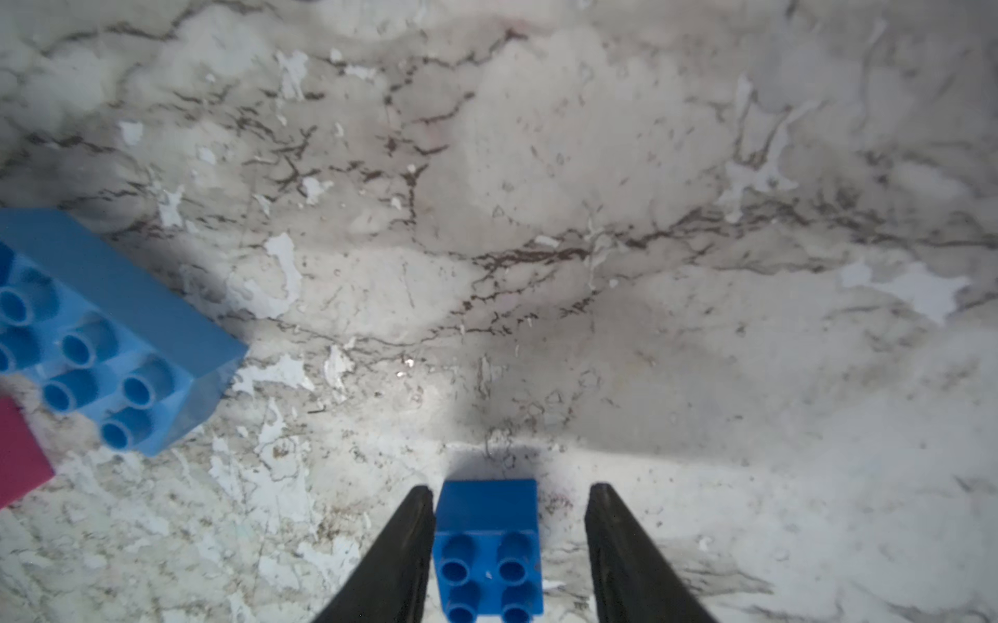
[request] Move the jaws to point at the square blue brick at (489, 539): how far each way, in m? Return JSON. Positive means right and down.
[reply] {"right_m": -0.004, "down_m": 0.011}
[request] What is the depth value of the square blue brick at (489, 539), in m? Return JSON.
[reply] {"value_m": 0.100}
